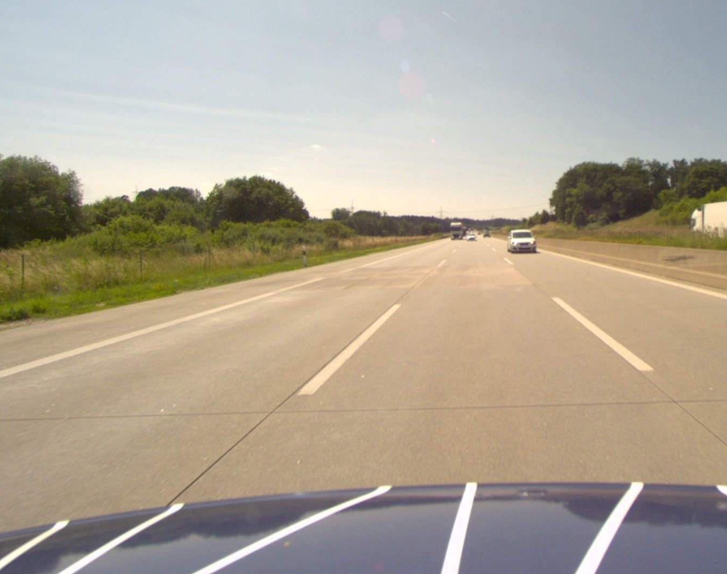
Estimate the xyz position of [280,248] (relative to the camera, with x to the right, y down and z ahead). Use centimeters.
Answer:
(-578, -309, 3995)

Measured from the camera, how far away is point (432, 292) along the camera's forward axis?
44.9 feet

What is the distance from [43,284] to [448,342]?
14.7 m

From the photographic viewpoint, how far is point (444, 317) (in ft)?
31.7

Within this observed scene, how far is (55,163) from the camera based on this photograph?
75796 millimetres

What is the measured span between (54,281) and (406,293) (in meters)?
11.3

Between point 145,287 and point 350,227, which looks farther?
point 350,227

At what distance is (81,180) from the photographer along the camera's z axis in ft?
263

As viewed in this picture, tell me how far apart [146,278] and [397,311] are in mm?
13809

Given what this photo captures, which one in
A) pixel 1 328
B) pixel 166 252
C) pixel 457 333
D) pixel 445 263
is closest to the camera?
pixel 457 333

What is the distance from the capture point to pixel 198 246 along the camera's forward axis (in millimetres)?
40447

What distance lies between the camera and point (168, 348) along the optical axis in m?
8.62

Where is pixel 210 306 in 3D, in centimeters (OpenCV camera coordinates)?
(-360, 42, 1359)

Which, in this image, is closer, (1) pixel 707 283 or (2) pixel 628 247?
(1) pixel 707 283

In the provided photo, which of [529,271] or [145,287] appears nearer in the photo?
[529,271]

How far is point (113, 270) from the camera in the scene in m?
20.0

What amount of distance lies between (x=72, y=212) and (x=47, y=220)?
6.54 meters

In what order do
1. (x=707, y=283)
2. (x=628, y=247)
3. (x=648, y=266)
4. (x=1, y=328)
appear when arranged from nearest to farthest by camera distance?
(x=707, y=283) → (x=1, y=328) → (x=648, y=266) → (x=628, y=247)

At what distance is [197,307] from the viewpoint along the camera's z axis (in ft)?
44.6

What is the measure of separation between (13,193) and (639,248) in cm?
7760

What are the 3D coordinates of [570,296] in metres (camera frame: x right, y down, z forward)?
(5.09, 0.27, 11.23)

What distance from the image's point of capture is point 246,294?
1589 cm

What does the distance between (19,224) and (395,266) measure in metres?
62.8
